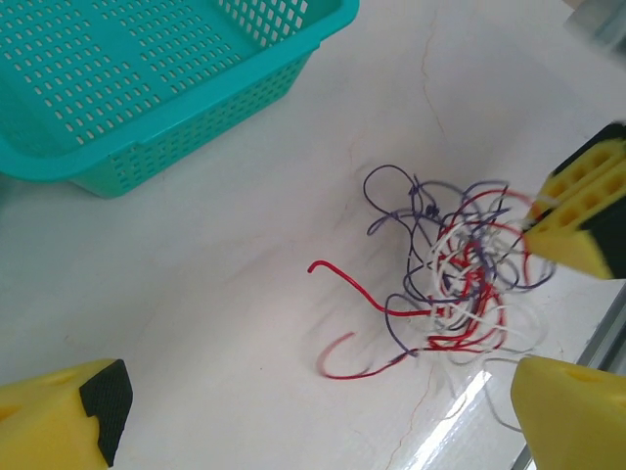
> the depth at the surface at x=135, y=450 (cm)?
approx. 23.9 centimeters
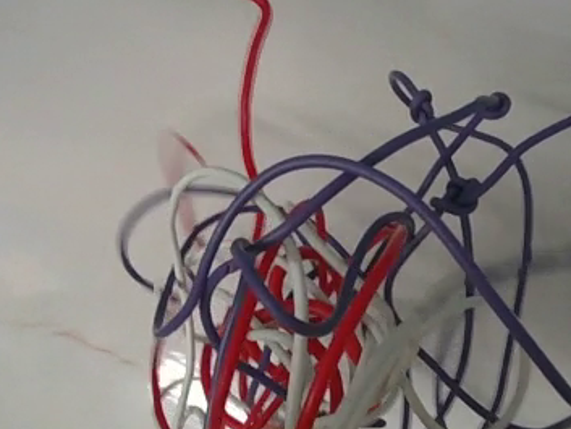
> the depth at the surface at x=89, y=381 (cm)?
approx. 24.6 centimeters
